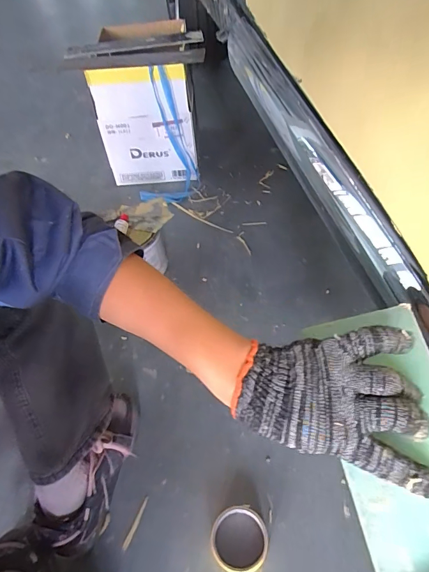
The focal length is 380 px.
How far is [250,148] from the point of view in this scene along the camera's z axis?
4.512 feet

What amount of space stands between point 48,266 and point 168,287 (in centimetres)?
10.9

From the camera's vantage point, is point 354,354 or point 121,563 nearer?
point 354,354

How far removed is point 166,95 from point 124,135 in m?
0.182

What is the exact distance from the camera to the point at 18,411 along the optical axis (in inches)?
20.70

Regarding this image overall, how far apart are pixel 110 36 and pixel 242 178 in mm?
597

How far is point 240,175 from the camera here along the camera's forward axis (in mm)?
1242

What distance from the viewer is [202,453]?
71.7cm

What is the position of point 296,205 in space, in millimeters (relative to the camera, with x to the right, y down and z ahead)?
(233, -232, 1082)

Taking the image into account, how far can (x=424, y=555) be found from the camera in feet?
0.953

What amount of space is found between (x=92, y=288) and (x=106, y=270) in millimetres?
22

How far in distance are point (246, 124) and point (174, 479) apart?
115.1 centimetres

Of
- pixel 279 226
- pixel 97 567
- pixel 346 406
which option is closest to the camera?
pixel 346 406

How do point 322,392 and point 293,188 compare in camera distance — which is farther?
point 293,188

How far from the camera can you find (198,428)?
2.459 ft

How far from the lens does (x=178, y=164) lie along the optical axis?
116.7 cm

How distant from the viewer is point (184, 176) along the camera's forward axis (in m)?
1.201

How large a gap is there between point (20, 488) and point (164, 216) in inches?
24.12

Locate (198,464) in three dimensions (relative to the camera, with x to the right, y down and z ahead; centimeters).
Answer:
(-3.0, 31.8, 70.5)

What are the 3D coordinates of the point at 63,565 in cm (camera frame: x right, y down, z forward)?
(-23.6, 43.5, 61.7)

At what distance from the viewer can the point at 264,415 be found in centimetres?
31.6

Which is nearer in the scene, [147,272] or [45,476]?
[147,272]

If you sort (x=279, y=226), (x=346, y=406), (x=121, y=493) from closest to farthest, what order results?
(x=346, y=406)
(x=121, y=493)
(x=279, y=226)
